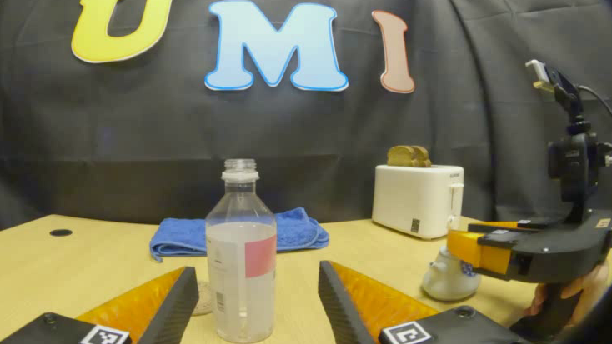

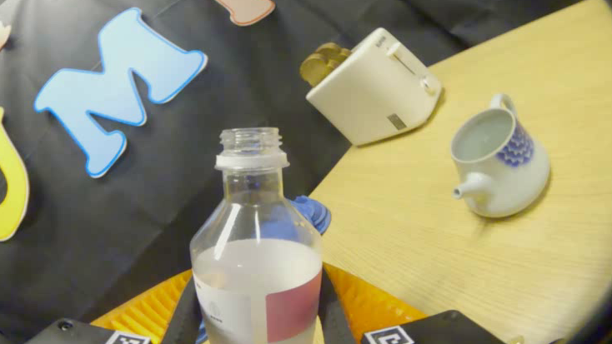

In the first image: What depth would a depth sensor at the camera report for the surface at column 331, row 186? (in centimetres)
69.7
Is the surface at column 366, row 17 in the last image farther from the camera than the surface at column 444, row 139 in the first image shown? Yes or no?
No
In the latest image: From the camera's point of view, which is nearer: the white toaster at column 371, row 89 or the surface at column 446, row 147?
surface at column 446, row 147
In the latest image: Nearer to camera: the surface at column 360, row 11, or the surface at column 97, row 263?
surface at column 97, row 263
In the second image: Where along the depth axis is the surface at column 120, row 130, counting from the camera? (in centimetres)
44.2
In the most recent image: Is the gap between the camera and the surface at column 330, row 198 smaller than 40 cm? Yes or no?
No
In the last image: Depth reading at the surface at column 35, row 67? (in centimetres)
34.7
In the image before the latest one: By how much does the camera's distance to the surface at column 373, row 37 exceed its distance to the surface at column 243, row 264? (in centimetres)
51.2
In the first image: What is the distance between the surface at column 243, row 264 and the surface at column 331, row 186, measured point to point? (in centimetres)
51.1
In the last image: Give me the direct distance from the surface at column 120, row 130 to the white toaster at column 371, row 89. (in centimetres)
48.6
